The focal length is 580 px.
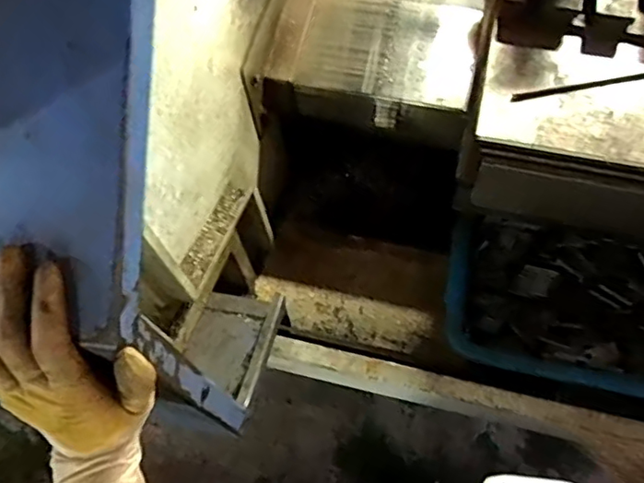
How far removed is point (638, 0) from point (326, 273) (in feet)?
1.710

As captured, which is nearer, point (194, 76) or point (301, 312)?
point (194, 76)

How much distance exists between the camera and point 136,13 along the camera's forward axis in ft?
0.868

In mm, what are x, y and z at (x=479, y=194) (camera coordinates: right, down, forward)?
(156, -46, 570)

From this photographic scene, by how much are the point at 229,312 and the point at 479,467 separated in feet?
2.976

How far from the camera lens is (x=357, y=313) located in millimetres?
808

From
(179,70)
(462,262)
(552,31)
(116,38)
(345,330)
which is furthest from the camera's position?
(345,330)

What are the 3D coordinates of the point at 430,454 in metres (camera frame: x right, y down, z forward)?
(0.256, 0.503, 1.362)

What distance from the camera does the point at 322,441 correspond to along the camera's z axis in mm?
1404

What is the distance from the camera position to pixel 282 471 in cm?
137.9

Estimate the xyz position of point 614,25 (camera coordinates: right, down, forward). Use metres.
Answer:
(0.277, -0.205, 0.545)

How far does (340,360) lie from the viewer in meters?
0.680

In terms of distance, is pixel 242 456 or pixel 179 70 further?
pixel 242 456

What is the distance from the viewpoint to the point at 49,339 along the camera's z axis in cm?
28.2

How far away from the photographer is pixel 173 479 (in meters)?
1.335

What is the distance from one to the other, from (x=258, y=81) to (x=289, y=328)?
316 millimetres

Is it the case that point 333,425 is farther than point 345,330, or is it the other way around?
point 333,425

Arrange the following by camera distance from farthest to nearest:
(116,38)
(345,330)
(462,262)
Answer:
(345,330)
(462,262)
(116,38)

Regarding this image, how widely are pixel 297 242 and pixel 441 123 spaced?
0.949ft

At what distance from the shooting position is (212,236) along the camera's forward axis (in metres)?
0.627

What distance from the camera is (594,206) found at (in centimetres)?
53.1

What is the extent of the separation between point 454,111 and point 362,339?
0.320 m

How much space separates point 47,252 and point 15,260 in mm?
15
